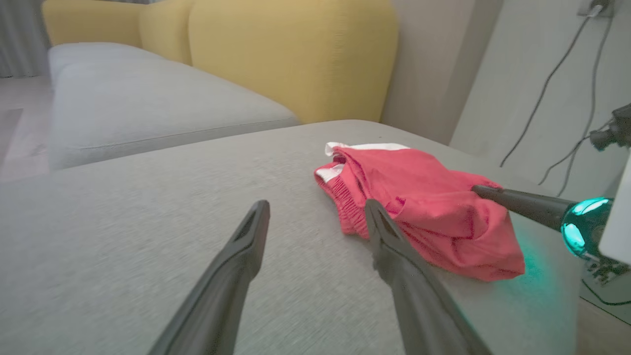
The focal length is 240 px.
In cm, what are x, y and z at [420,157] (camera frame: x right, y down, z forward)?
(11.1, -3.4, 25.7)

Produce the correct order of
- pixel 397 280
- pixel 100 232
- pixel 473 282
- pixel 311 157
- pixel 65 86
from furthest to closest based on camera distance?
pixel 65 86, pixel 311 157, pixel 473 282, pixel 100 232, pixel 397 280

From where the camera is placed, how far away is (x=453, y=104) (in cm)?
84.9

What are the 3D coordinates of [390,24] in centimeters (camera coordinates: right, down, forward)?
(22.3, -49.5, 71.3)

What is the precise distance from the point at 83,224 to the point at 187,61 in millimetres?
1495

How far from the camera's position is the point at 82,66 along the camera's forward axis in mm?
865

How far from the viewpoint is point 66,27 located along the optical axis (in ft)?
5.742

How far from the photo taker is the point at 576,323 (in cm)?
18.6

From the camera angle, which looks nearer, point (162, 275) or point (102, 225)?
point (162, 275)

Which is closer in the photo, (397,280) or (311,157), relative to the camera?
(397,280)

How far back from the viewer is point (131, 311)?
0.448 ft

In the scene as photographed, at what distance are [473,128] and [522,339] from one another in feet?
3.132

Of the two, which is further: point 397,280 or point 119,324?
point 119,324

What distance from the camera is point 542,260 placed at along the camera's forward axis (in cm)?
23.9

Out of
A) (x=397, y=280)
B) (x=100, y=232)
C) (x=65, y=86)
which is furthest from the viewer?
(x=65, y=86)

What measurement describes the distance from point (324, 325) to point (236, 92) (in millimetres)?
759

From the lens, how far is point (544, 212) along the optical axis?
0.175m

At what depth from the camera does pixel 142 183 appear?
0.798ft

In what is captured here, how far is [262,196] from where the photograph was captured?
24.4 cm

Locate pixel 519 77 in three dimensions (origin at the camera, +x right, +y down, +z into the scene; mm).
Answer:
(674, -371, 771)

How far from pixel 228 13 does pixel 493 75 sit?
99.0 cm

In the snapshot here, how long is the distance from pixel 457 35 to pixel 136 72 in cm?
104.1

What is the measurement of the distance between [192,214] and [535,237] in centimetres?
36.7
